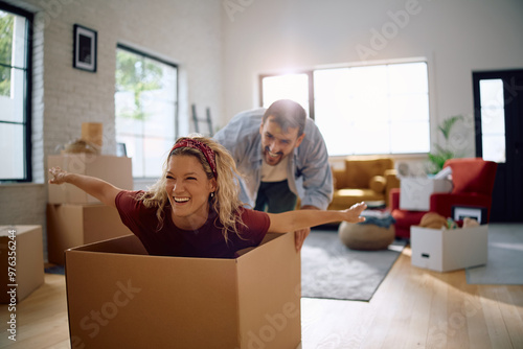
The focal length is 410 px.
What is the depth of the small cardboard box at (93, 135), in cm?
343.6
